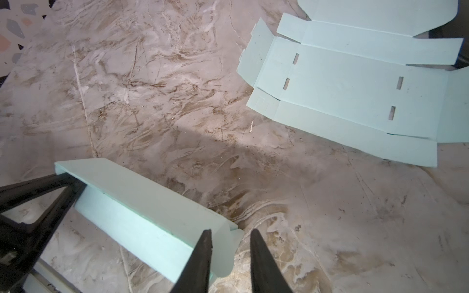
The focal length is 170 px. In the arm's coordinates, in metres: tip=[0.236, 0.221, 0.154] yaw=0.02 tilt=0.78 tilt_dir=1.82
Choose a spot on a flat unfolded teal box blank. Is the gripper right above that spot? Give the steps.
Flat unfolded teal box blank: pixel (356, 83)
Going straight down, the gripper lands at: (252, 214)
Error right in the picture ~ 0.158 m
Error up in the picture ~ 0.168 m
Picture right, in the arm's axes = (cos(yaw), sin(yaw)) = (cos(0.02), sin(0.02)) = (1.000, 0.020)
Picture up, in the arm's axes = (-sin(yaw), cos(yaw)) = (-0.020, 1.000)
Move = error right * picture right + error up * picture up = 0.158 * (1.000, 0.020) + 0.168 * (-0.020, 1.000) = (0.155, 0.171) m
Goal = tip + move = (0.236, 0.221) + (0.155, 0.171) = (0.391, 0.392) m
Length of the move = sqrt(0.155**2 + 0.171**2) = 0.231 m
Lined up (within 0.02 m)? 0.231 >= 0.02, so no
